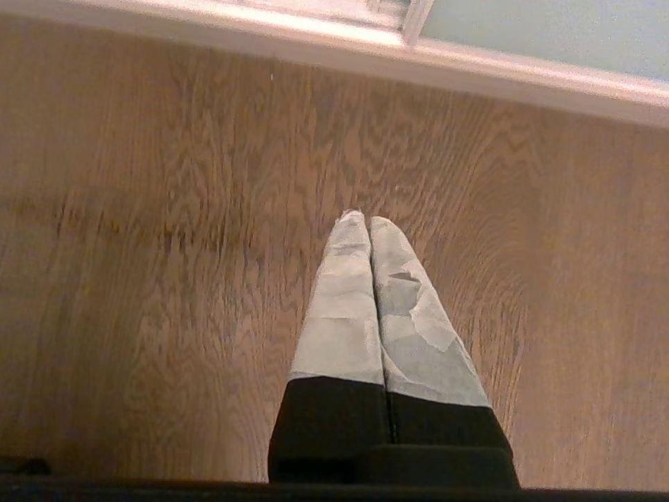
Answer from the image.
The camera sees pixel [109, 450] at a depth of 0.56 m.
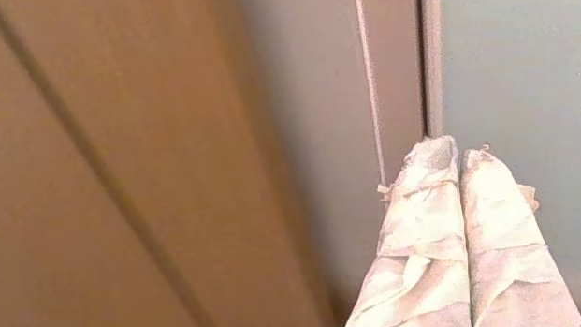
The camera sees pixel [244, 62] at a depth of 0.48 m.
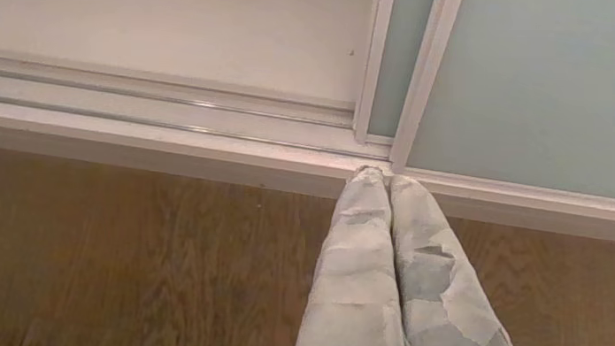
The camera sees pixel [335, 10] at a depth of 0.84 m.
